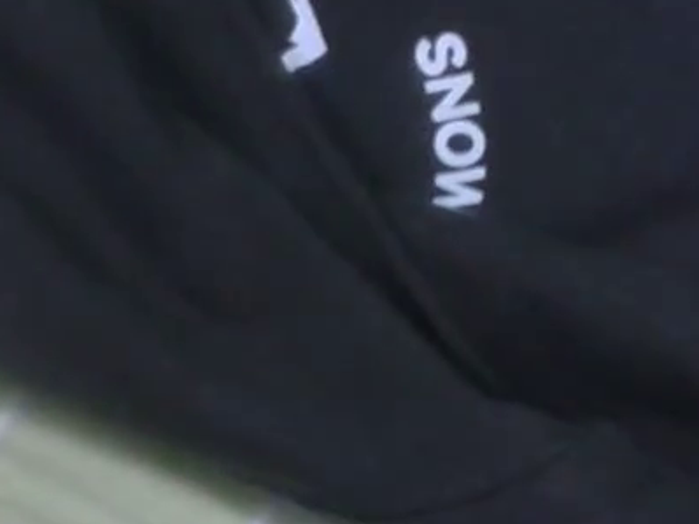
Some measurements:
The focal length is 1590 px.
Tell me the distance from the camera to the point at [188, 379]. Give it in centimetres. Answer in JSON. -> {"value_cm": 28.0}
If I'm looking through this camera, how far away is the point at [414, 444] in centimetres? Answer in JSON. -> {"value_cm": 28.3}
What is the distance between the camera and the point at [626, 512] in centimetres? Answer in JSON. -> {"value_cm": 28.8}
